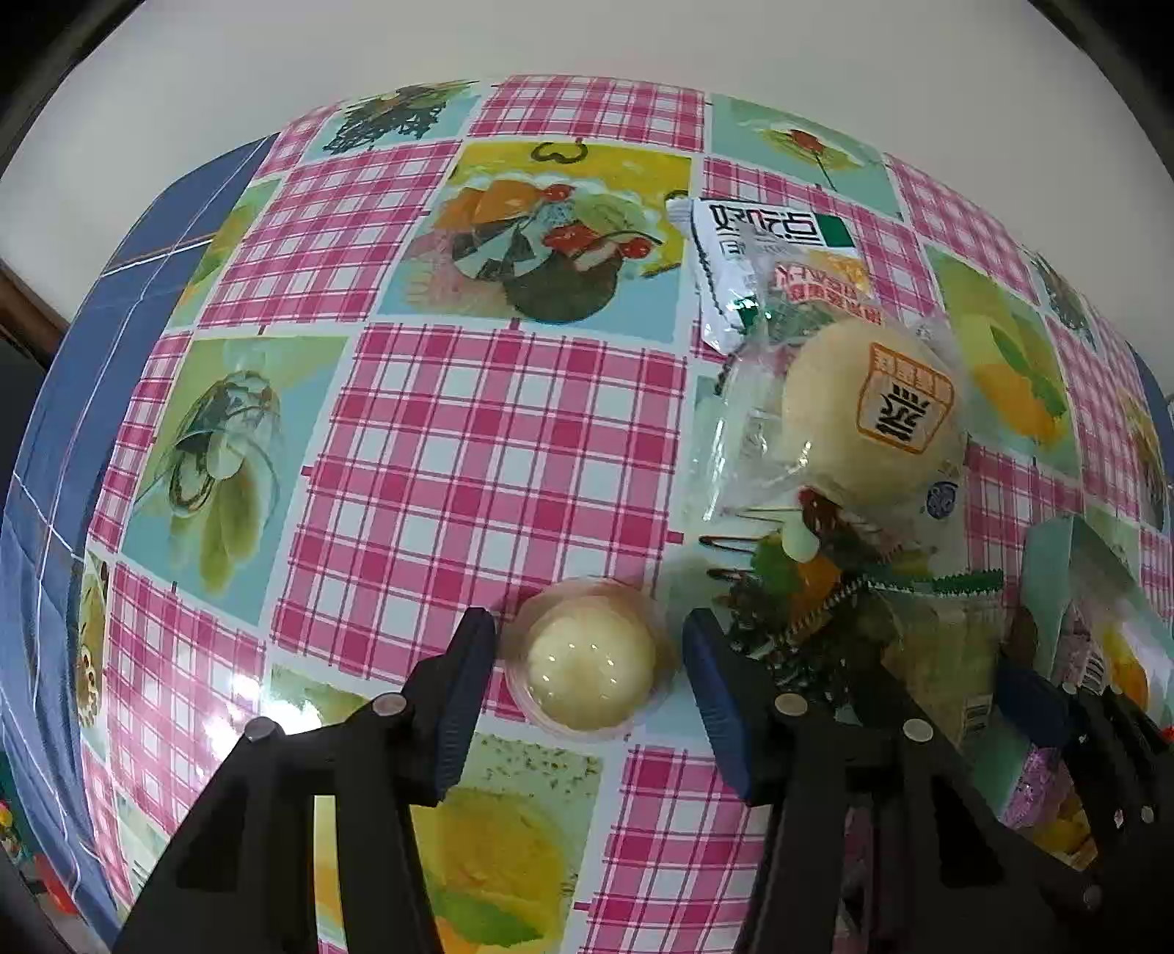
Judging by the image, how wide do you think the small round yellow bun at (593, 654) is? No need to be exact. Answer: 3 cm
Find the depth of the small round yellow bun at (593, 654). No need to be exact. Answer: 9 cm
